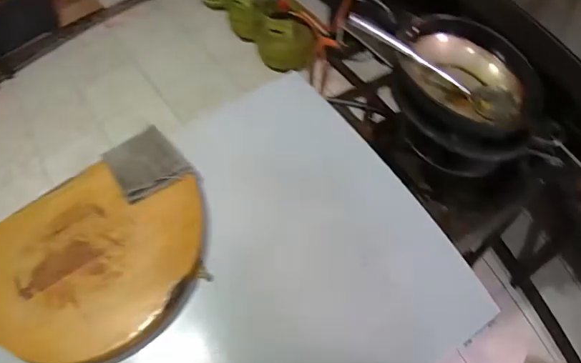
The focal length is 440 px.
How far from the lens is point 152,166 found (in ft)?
2.272

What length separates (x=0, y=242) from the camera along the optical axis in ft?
2.038

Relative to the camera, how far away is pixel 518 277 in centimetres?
132.6

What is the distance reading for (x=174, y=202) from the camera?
0.663 metres

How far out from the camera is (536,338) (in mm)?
1191

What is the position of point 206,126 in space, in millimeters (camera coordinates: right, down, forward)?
(-138, -94, 723)

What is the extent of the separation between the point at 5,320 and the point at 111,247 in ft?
0.720

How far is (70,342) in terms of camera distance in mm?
552

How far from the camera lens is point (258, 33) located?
67.68 inches

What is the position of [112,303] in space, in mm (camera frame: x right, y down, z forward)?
(-256, 173, 579)

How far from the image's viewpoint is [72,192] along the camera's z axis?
26.46 inches

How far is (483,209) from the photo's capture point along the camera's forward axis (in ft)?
3.035

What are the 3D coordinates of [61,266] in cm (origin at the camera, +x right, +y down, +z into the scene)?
(-35.0, 12.3, 60.2)
